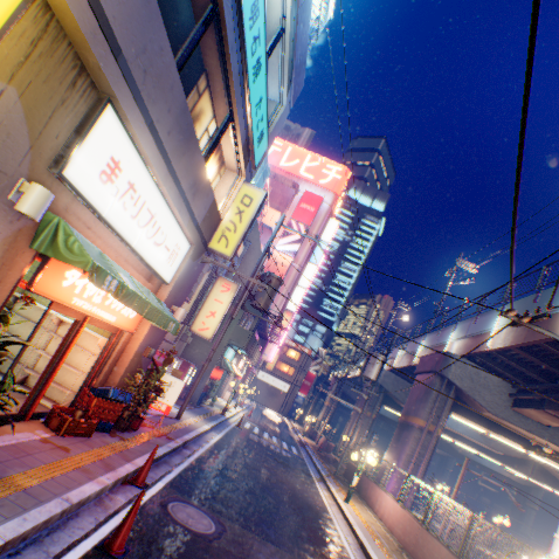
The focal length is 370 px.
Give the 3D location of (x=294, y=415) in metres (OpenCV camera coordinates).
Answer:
(2.55, 25.21, 67.02)

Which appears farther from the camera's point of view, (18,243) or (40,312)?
(40,312)

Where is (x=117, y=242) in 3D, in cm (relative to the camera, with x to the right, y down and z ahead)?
(-346, -76, 791)

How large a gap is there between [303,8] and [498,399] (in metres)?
20.7

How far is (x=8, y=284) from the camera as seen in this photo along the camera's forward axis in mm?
5247

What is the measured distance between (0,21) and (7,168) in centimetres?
153

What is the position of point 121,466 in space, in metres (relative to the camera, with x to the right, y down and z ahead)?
(-3.25, 3.82, 7.21)

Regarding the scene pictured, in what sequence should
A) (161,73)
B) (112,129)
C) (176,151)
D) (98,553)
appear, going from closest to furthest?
(98,553), (112,129), (161,73), (176,151)

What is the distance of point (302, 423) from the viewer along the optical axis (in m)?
61.3

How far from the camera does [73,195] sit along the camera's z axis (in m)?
5.78

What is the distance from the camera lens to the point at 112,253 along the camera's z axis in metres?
7.43

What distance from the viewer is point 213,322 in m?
19.2

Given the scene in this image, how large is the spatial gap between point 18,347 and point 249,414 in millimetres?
26012

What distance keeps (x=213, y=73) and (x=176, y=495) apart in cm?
939

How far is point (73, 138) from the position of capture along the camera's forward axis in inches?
209

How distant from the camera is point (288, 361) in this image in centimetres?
6821

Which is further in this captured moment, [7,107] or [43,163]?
[43,163]

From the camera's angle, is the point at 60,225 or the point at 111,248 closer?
the point at 60,225

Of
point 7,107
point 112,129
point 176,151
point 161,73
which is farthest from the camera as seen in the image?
point 176,151

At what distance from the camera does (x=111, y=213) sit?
6602 millimetres

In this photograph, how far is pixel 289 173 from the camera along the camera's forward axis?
1991 inches

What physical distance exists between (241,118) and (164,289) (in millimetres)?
4959

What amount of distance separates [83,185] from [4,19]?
2.22 m
